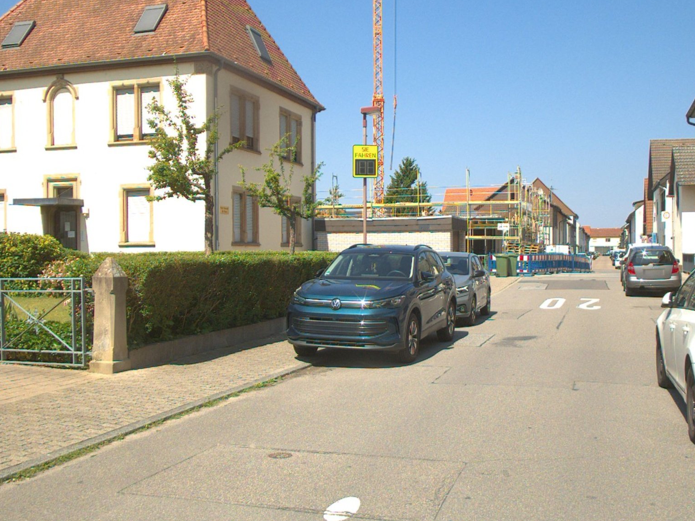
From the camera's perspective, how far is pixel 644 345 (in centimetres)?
1249

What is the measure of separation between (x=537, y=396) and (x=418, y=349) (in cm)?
299

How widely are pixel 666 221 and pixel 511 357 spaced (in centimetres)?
4380

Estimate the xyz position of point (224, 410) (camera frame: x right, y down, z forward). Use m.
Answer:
(-1.25, 1.46, 7.61)

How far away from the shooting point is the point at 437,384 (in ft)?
29.1

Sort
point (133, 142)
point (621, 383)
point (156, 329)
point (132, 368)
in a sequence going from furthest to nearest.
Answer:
1. point (133, 142)
2. point (156, 329)
3. point (132, 368)
4. point (621, 383)

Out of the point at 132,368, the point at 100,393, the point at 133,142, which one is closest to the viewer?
the point at 100,393

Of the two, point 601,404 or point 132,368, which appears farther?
point 132,368

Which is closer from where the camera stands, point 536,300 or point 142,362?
point 142,362

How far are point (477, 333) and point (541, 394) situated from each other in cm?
602

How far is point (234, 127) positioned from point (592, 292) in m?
14.1

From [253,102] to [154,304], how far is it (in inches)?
786

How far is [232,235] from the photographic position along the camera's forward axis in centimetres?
2672

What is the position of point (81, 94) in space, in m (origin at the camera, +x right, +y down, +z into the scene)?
(-9.52, -5.66, 26.74)

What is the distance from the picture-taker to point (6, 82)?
27717 mm

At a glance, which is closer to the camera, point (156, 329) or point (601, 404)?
point (601, 404)

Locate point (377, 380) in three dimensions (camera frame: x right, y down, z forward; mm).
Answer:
(377, 1443, 9321)

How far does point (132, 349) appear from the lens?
941cm

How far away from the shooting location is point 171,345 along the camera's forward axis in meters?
10.3

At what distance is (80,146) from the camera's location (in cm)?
2678

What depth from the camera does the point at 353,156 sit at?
1794 centimetres

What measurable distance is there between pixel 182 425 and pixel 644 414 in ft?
14.5

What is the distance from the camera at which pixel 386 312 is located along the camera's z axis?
398 inches
